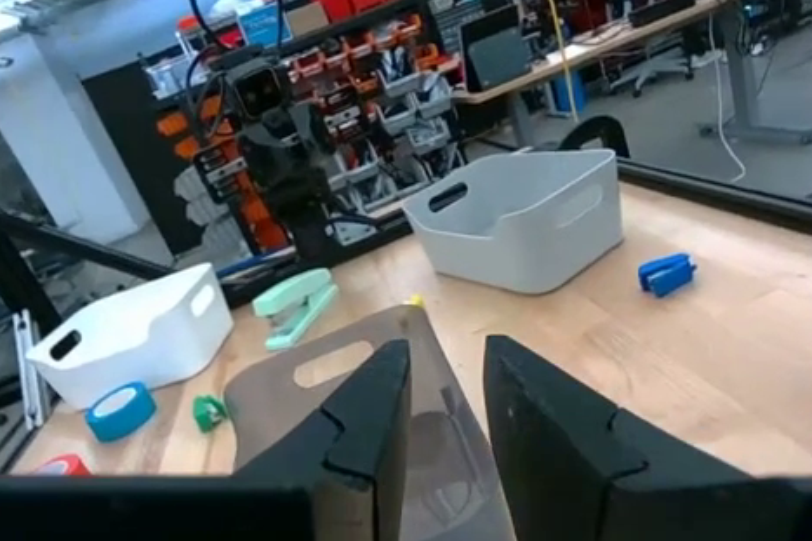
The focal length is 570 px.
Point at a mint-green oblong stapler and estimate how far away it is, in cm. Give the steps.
Position in the image: (292, 303)
Endpoints: (282, 282), (307, 327)
Size in the image = √((307 - 282)² + (327 - 282)²) = 51 px
Physical size ≈ 5.6 cm
Distance = focal length × physical size / size in the image = 570 × 5.6 / 51 = 62.6 cm
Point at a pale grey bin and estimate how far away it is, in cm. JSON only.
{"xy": [517, 218], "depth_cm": 45.5}
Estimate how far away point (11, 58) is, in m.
4.283
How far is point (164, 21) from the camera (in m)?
4.306
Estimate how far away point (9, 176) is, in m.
4.596
